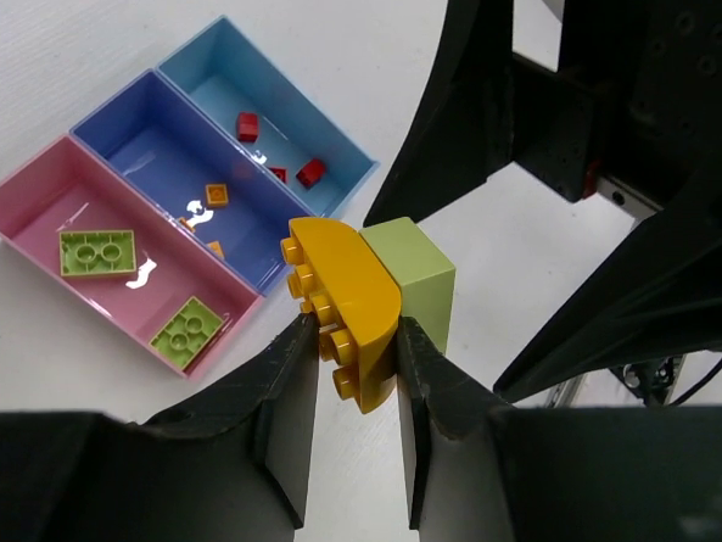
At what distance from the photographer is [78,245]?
348mm

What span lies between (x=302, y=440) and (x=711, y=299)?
0.388 ft

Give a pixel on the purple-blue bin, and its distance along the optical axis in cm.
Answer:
(138, 147), 38.9 cm

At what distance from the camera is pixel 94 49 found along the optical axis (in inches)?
15.47

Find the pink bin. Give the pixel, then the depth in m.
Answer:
[45,204], 0.351 m

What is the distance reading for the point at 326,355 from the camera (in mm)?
140

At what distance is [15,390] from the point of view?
13.08 inches

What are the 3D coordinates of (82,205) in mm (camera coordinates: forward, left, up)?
(366, 212, 50)

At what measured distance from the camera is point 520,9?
612 mm

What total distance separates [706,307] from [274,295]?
32.6 cm

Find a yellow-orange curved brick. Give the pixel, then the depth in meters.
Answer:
(345, 306), 0.133 meters

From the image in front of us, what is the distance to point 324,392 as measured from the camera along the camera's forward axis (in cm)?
41.8

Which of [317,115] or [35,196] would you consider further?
[317,115]

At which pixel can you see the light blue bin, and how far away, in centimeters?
[211,79], 42.2 centimeters

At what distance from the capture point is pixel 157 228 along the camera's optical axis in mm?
347

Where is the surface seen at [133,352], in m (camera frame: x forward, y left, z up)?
(0.365, 0.173, -0.062)

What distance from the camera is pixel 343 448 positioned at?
416 millimetres

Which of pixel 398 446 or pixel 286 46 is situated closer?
pixel 398 446

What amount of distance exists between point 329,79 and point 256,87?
0.094 m

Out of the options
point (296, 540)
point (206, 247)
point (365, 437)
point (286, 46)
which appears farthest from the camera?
point (286, 46)

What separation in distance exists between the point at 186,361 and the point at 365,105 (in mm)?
302

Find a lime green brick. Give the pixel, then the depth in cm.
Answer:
(410, 281), 14.0 cm
